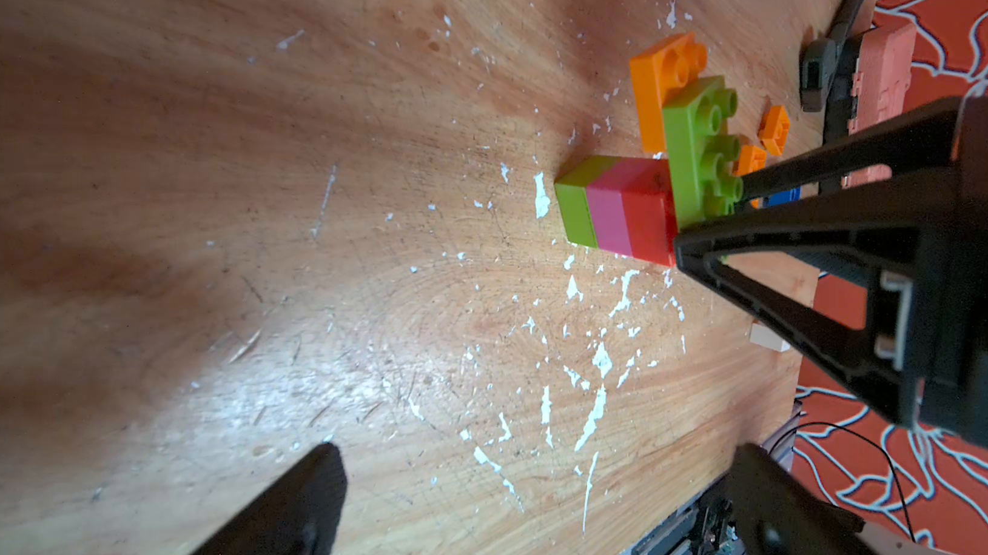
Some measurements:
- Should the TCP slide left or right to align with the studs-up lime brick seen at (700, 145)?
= right
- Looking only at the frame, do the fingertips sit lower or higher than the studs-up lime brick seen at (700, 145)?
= lower
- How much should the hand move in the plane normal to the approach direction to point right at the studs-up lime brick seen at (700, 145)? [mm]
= right 60 / up 48
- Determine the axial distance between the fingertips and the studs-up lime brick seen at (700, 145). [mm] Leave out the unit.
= 83
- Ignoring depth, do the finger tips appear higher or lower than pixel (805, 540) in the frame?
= higher
